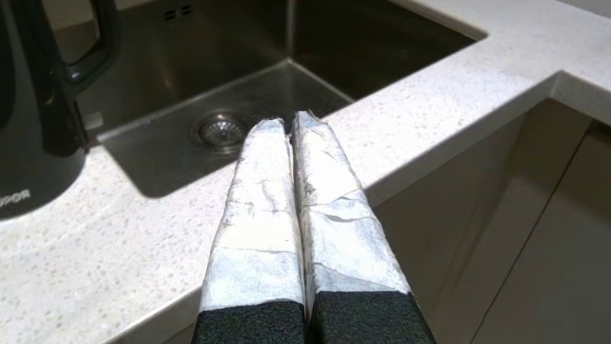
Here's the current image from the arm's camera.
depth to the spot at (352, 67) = 908 mm
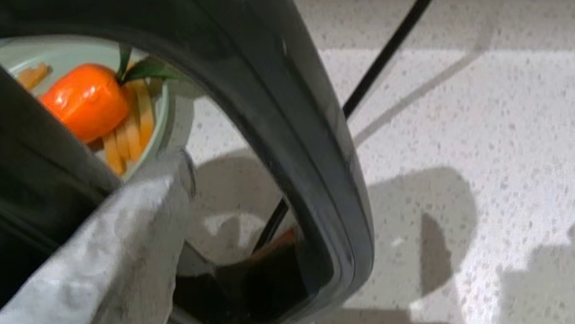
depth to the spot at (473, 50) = 333 mm
